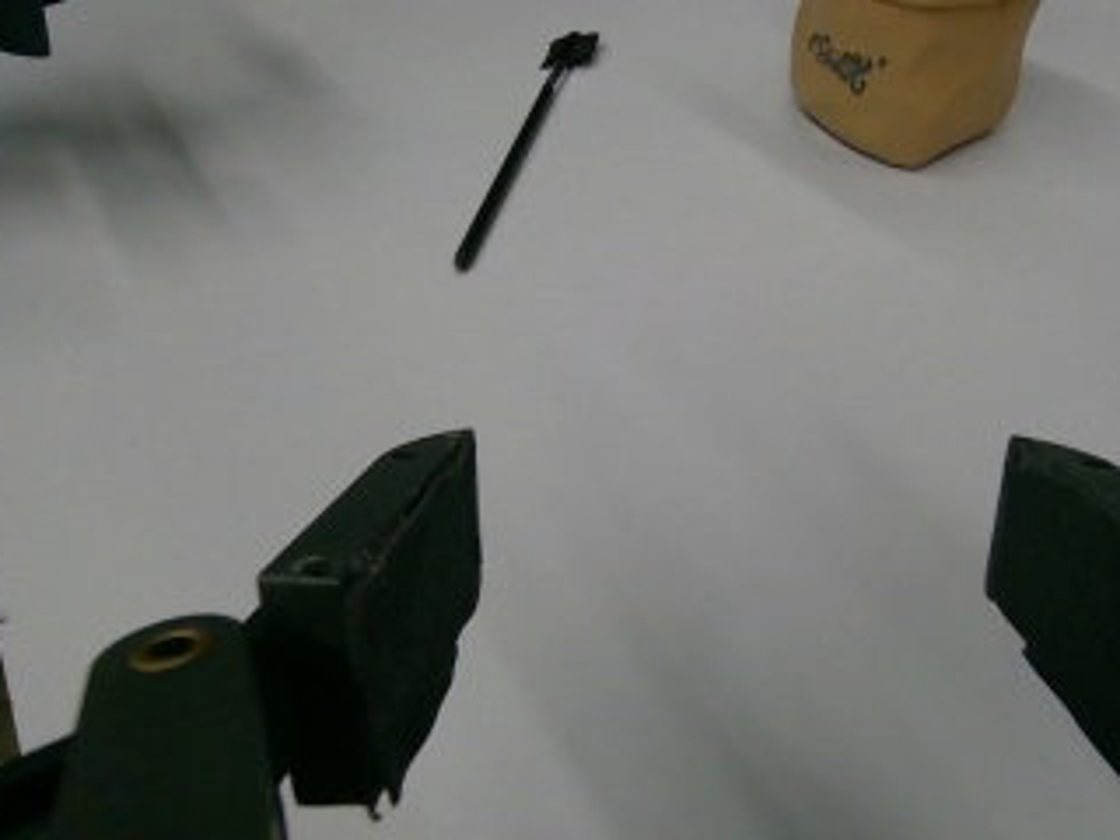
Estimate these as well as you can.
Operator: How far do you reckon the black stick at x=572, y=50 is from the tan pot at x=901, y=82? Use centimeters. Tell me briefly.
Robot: Best guess: 16.0 cm.
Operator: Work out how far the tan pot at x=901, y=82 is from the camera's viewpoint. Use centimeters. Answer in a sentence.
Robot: That's 25.2 cm.
